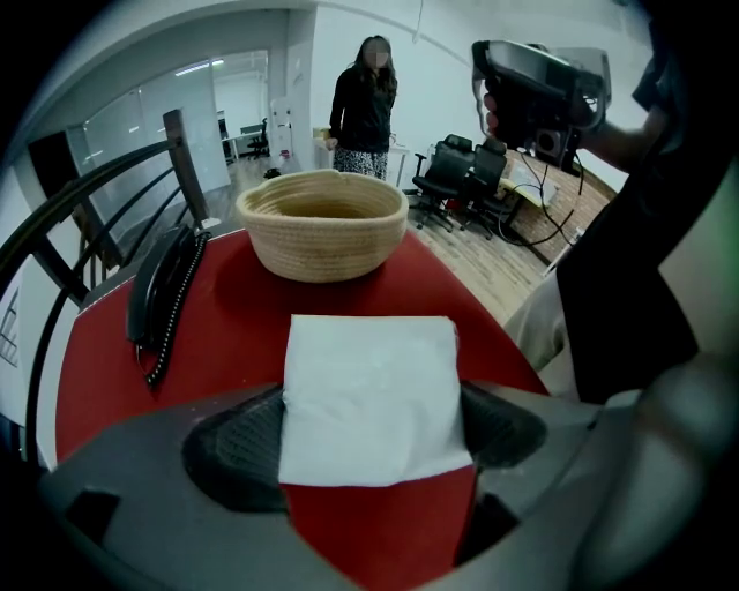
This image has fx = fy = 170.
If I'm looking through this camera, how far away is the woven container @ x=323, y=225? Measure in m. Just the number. 0.142
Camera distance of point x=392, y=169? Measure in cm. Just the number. 205.3
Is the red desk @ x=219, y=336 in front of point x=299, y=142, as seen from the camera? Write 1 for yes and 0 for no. 1
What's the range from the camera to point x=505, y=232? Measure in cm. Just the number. 223.5
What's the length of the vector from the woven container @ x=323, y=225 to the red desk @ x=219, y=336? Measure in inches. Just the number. 6.5
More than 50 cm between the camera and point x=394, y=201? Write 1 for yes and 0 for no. 0
